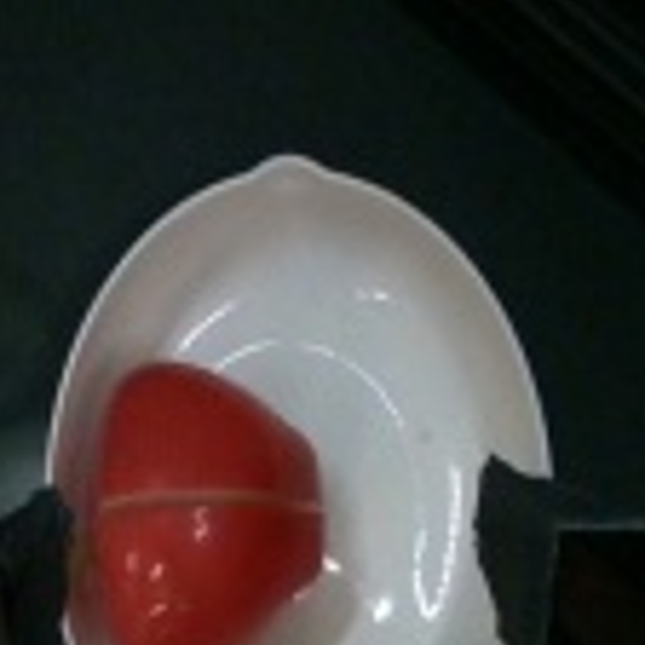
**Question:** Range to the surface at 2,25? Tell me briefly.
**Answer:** Roughly 42.6 cm from the viewpoint.

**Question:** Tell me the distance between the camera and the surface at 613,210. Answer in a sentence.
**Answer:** Its depth is about 44.6 cm.

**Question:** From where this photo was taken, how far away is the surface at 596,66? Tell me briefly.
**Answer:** Estimated at 43.7 cm.

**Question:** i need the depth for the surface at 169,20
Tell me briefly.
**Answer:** Estimated at 43.8 cm.

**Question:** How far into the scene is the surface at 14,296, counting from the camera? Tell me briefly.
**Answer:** Depth: 39.6 cm.

